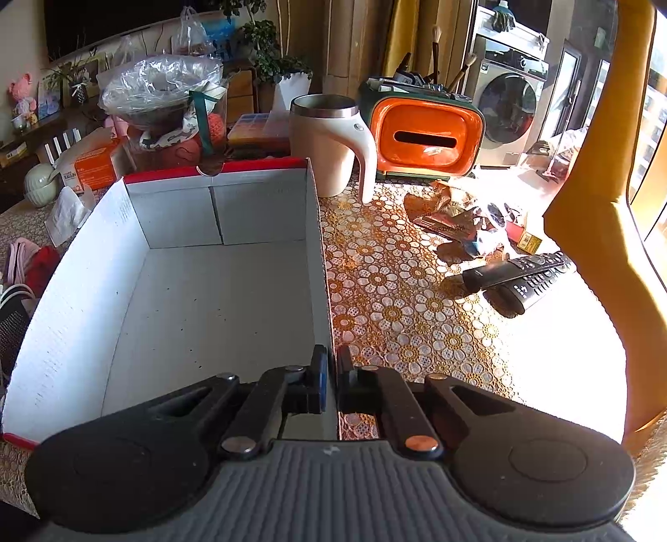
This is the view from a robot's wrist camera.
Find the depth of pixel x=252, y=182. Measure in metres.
0.277 m.
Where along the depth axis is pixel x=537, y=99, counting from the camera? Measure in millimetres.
1363 mm.
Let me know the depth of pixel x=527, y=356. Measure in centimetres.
26.1 cm.
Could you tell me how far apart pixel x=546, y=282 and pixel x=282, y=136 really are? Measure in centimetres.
44.1 cm.
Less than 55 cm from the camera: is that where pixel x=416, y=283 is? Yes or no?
Yes.
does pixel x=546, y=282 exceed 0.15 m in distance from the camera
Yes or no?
Yes.
